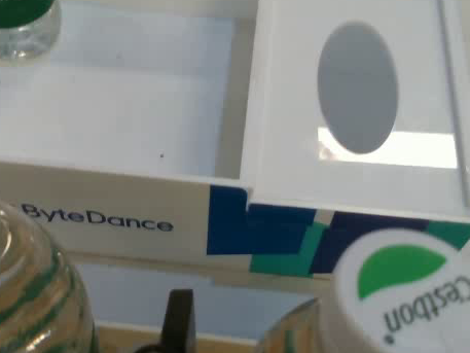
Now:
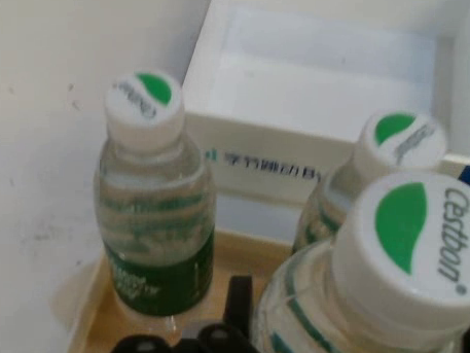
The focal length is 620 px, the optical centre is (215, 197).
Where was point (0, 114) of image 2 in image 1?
out of view
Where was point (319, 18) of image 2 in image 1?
[93, 5]
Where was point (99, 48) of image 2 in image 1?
out of view
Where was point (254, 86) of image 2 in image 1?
[2, 97]
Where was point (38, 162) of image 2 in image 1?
out of view
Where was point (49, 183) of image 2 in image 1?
out of view
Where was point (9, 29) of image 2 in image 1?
out of view
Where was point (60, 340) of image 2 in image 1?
out of view
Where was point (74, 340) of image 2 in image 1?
out of view
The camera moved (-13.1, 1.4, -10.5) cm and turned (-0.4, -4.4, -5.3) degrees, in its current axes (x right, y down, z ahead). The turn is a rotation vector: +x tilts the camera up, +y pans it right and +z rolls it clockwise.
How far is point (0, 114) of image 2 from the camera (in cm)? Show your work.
In image 1: out of view, so can't triangulate
Depth by eye: about 49.7 cm
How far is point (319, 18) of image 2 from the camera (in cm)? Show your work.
In image 1: (93, 5)
Lens distortion: small
Corrected for the turn = (93, 5) rotated by (0.4, 4.4, 5.3) degrees = (160, -6)
Disparity in x = 160 - 319 = -159 px
Pixels from centre = 160 - 215 = -55 px
Depth = (focal length * move right - pixels from centre * move ahead) / disparity = (620 * (-13.1) - (-55) * (-10.5)) / (-159) = (-8122 - 577.5) / (-159) = -8699.5 / (-159) = 54.7 cm
